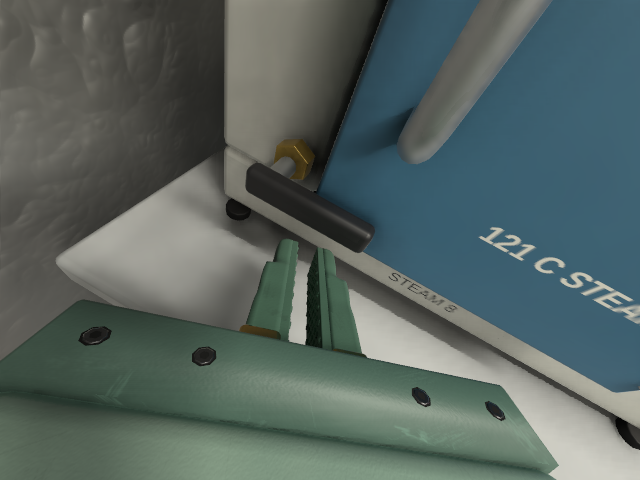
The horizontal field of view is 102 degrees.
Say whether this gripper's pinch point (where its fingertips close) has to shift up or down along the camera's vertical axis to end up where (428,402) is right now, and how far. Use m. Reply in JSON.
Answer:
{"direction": "down", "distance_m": 0.027}

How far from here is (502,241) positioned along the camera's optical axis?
0.386 feet

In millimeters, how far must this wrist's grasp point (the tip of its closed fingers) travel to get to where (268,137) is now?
83

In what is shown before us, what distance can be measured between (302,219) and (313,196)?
0.01m

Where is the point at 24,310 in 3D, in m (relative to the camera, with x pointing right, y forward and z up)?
(-0.243, 0.212, -0.058)

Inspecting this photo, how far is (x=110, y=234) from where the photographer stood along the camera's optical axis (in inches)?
7.44

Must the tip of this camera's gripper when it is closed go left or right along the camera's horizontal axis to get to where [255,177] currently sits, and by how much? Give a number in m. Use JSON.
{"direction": "left", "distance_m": 0.024}

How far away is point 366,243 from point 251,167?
73mm

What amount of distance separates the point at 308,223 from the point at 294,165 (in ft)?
0.13

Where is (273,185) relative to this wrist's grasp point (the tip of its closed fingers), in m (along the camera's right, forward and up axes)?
(-0.014, -0.017, 0.039)

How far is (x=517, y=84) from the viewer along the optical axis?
0.08 meters

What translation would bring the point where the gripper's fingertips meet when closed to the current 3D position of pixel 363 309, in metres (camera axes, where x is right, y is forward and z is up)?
(0.046, 0.061, -0.047)

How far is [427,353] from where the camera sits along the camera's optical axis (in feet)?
0.68

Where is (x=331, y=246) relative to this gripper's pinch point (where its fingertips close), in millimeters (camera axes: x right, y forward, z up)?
(20, 63, 5)

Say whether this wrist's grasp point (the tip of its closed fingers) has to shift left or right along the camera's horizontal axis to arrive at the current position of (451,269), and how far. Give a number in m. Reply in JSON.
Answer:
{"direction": "right", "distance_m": 0.082}

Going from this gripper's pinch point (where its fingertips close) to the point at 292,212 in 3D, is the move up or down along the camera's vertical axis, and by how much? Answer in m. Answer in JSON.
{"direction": "up", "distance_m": 0.026}

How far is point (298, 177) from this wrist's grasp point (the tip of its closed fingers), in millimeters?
53

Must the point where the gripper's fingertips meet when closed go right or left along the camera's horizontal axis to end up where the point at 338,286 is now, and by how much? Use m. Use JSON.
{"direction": "right", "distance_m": 0.018}

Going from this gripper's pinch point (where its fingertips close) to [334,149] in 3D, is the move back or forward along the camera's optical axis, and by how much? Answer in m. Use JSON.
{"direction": "back", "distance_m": 0.030}

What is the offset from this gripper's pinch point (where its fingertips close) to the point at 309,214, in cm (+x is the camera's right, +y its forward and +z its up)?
(0.4, -1.5, 2.4)
